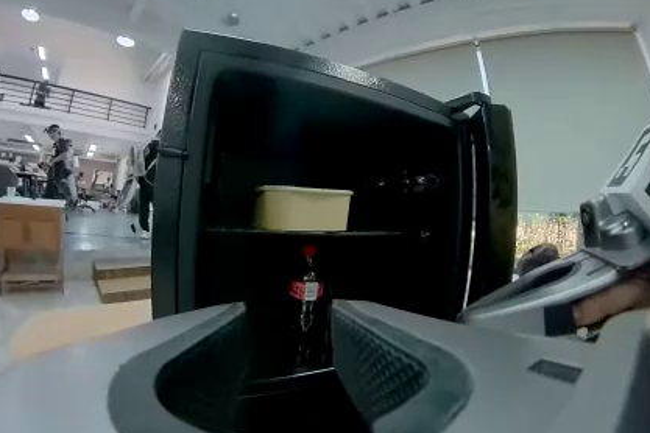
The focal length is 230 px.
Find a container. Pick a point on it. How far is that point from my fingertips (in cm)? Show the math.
Where the fingertips would meet: pixel (310, 294), depth ≈ 11.0 cm
Container: pixel (282, 206), depth ≈ 27.2 cm
Ahead = object depth − fingertip depth = 27.2 − 11.0 = 16.2 cm
Right of the fingertips ≈ -2.1 cm
Down from the fingertips ≈ -3.0 cm
Total distance = √(ahead² + right² + down²) = √(16.2² + (-2.1)² + (-3.0)²) = 16.6 cm
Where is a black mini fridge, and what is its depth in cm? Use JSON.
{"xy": [455, 195], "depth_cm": 28.1}
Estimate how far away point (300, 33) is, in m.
2.306
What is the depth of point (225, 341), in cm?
8.6
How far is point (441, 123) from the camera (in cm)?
26.9
